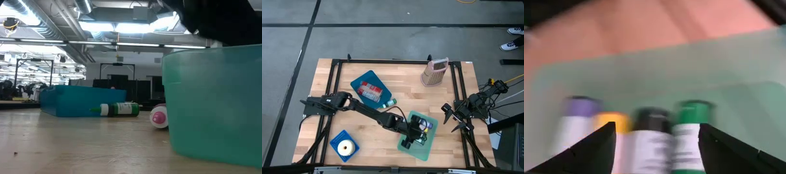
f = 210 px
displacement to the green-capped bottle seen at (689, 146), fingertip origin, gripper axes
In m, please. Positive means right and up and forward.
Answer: (+0.032, -0.040, +0.047)
